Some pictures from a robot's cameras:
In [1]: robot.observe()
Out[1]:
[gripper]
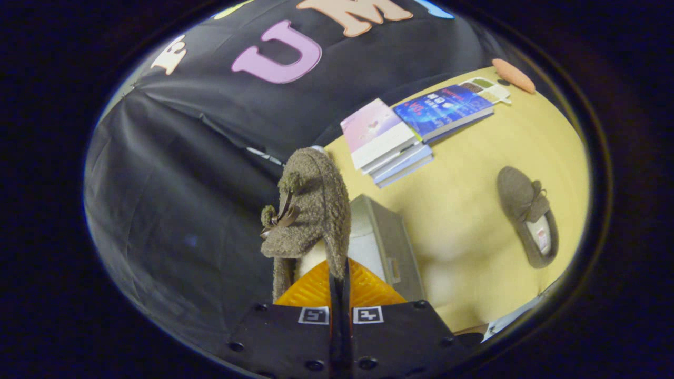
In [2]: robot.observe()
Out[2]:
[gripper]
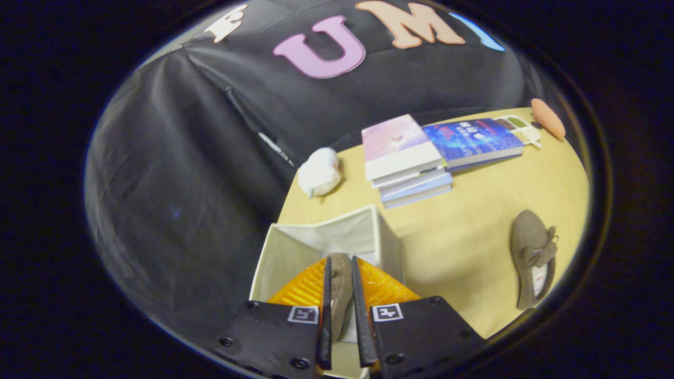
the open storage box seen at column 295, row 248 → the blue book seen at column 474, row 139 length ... 482 mm
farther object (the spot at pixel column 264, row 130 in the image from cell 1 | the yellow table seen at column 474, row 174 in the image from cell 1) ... the spot at pixel column 264, row 130 in the image from cell 1
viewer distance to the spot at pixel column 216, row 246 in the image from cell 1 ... 444 mm
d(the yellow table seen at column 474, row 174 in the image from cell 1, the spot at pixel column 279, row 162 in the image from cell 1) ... 831 mm
